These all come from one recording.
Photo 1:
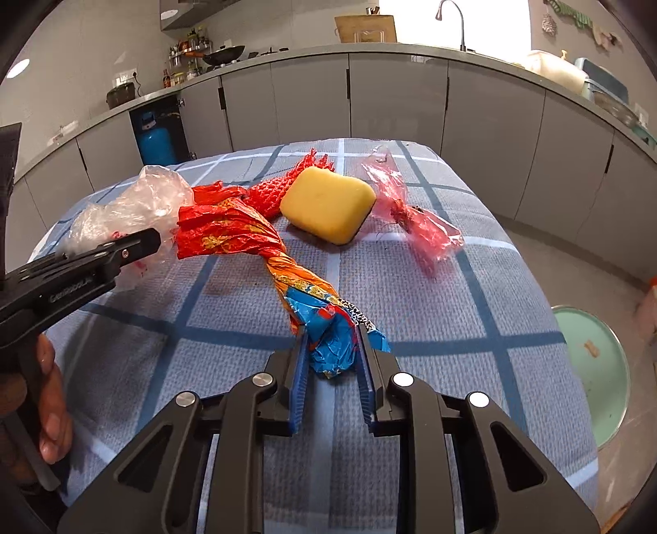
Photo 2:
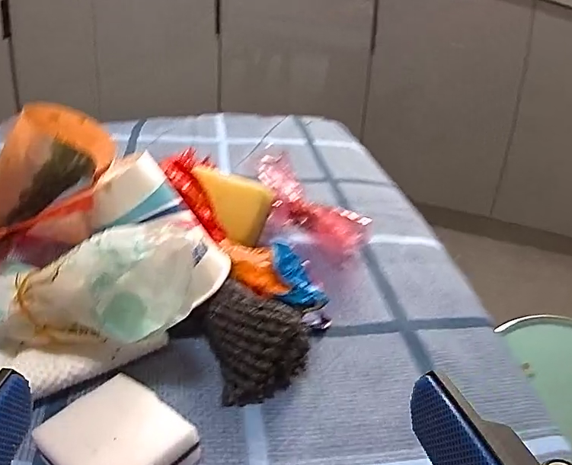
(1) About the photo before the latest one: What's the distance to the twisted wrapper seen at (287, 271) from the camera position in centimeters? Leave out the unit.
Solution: 14.5
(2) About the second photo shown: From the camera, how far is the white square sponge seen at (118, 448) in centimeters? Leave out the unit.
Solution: 17.3
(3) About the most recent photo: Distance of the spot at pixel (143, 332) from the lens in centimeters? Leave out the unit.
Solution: 21.5
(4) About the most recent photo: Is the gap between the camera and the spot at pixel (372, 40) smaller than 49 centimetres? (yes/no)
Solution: No
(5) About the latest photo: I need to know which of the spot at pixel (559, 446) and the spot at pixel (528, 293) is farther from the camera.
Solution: spot at pixel (528, 293)
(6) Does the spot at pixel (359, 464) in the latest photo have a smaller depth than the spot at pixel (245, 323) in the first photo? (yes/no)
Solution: No
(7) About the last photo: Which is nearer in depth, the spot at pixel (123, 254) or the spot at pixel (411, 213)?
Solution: spot at pixel (123, 254)
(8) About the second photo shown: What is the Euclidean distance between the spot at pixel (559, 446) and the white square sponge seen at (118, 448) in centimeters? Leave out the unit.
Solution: 23.3
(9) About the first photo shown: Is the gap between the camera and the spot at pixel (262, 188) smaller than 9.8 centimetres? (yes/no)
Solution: No
